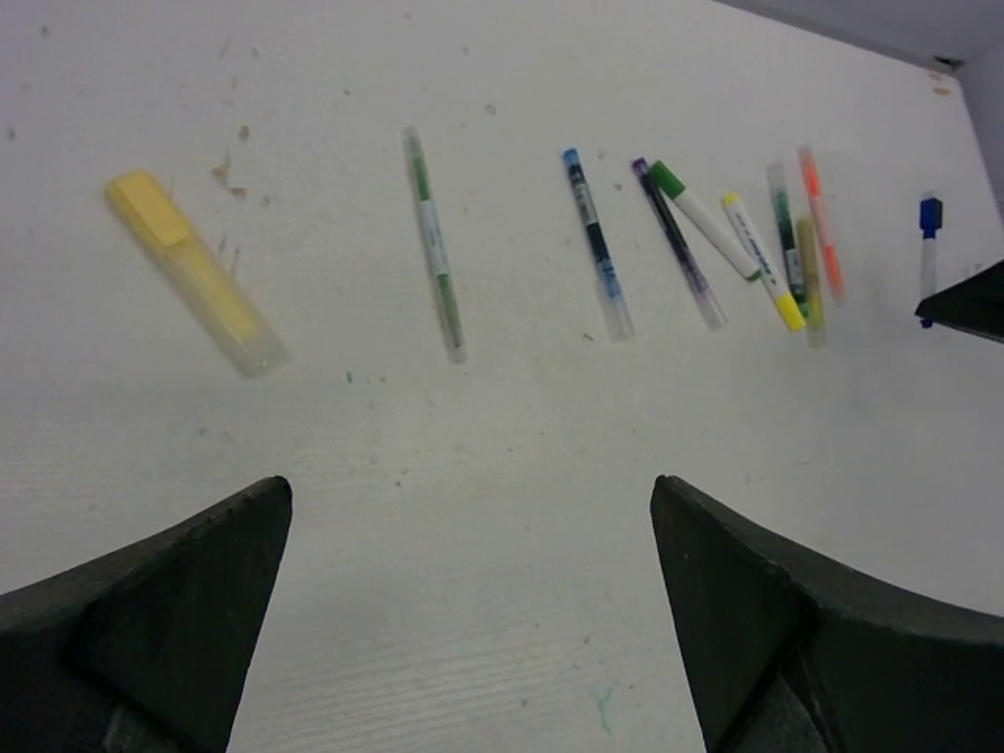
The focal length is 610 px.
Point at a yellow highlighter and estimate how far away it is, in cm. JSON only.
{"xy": [221, 306], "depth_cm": 31.3}
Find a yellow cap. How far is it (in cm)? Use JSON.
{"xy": [786, 305], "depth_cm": 48.9}
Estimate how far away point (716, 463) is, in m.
0.430
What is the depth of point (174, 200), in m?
0.319
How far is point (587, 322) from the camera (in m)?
0.411
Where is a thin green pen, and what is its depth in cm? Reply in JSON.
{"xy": [416, 157], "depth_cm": 38.3}
